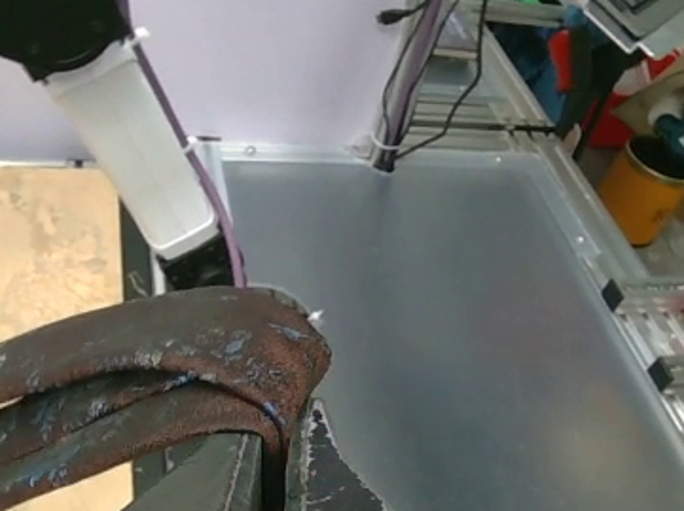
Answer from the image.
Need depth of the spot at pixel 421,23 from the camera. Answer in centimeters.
82.1
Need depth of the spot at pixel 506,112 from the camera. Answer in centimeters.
112.7
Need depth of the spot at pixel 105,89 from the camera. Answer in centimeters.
43.9
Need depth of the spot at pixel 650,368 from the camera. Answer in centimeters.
79.2
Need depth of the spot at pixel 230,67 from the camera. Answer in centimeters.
84.8
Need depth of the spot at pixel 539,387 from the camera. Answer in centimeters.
74.4
